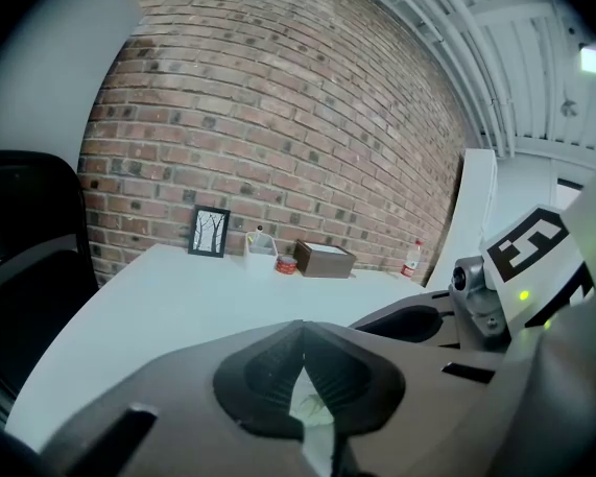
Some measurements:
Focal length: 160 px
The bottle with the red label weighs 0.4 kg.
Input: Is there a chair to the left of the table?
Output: Yes, a black chair is at the left side of the table.
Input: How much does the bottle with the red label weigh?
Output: It weighs 0.4 kg.
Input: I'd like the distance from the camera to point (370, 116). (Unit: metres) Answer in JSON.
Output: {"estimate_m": 0.554}
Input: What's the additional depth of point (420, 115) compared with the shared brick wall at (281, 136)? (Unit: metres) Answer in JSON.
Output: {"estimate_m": 0.179}
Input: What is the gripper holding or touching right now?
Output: I can't make out for certain whether it's holding anything, though something pale and greenish shows between its fingertips.
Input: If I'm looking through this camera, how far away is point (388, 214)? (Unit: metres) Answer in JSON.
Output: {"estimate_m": 0.754}
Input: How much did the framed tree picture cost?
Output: The photo can't tell me what the framed picture cost.
